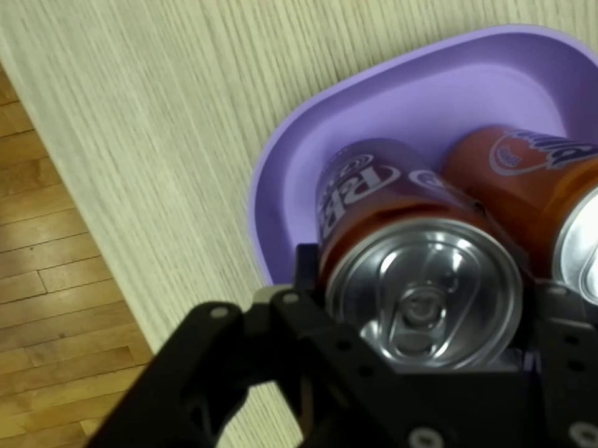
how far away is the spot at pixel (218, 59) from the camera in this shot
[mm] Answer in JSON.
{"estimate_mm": 224}
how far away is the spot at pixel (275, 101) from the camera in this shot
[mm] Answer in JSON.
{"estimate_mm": 230}
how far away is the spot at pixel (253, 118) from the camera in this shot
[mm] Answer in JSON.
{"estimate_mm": 232}
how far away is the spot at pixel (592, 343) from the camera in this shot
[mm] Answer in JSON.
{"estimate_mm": 95}
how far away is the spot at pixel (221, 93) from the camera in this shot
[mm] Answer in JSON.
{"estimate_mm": 229}
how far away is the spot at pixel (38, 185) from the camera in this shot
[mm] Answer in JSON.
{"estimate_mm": 976}
